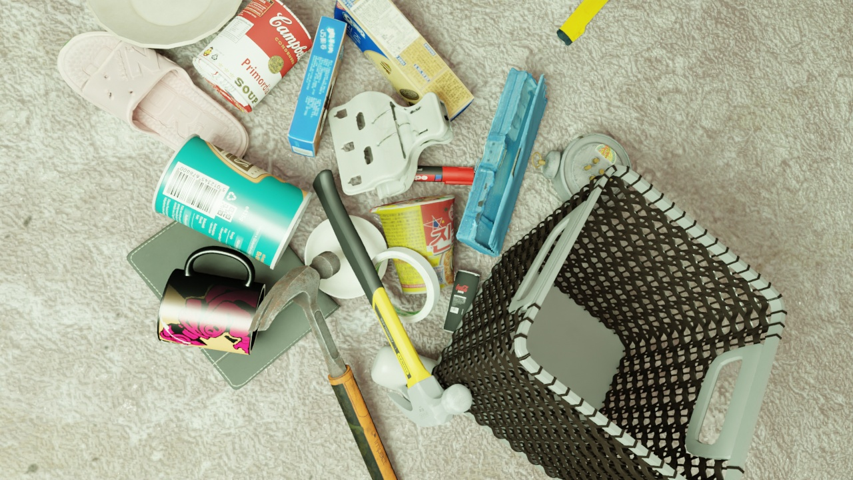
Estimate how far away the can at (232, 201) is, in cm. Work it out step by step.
Edge pixels: (163, 170), (293, 234)
True size across the view ~ 16.4 cm
Apparent size = sqrt((293 - 163)**2 + (234 - 170)**2) = 145 px
Focal length ~ 610 px
Depth = focal length * true size / apparent size = 610 * 16.4 / 145 = 69.0 cm
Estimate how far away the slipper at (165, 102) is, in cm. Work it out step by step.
Edge pixels: (66, 44), (247, 149)
True size across the view ~ 25.0 cm
Apparent size = sqrt((247 - 66)**2 + (149 - 44)**2) = 209 px
Depth = focal length * true size / apparent size = 610 * 25.0 / 209 = 73.0 cm
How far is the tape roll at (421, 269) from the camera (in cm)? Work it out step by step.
Edge pixels: (389, 247), (423, 319)
True size across the view ~ 9.5 cm
Apparent size = sqrt((423 - 389)**2 + (319 - 247)**2) = 80 px
Depth = focal length * true size / apparent size = 610 * 9.5 / 80 = 72.4 cm
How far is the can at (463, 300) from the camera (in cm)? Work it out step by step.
Edge pixels: (468, 270), (454, 331)
True size across the view ~ 8.0 cm
Apparent size = sqrt((468 - 454)**2 + (331 - 270)**2) = 63 px
Depth = focal length * true size / apparent size = 610 * 8.0 / 63 = 77.5 cm
